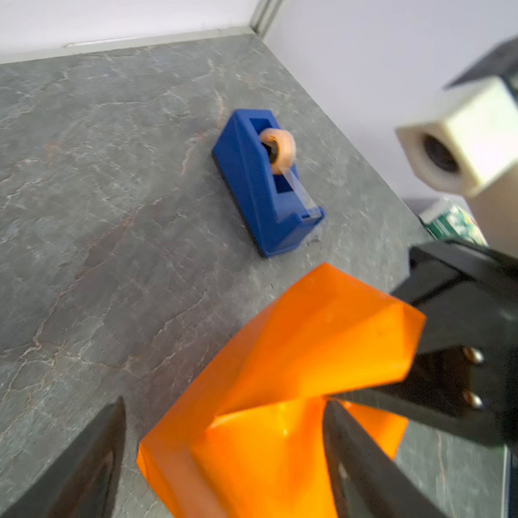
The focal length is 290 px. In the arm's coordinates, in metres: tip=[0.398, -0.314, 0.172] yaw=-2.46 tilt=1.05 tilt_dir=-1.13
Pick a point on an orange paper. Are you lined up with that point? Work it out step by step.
Orange paper: at (231, 457)
Where the gripper would land if lowered vertically: (132, 435)
Offset right in the image: about 0.017 m
Offset up in the image: about -0.010 m
Image right, in the arm's axes = (cos(yaw), sin(yaw)) = (cos(-2.46), sin(-2.46)) = (-0.777, -0.630)
Image up, in the arm's axes = (-sin(yaw), cos(yaw)) = (0.630, -0.777)
Move = offset right * image right + offset up * image up = 0.017 * (-0.777, -0.630) + (-0.010) * (0.630, -0.777) = (-0.020, -0.003) m
Goal = tip + move = (0.398, -0.314) + (-0.020, -0.003) = (0.378, -0.317) m
Length of the move = sqrt((-0.020)^2 + (-0.003)^2) = 0.02022 m
Lined up (within 0.02 m)? 0.02022 >= 0.02, so no
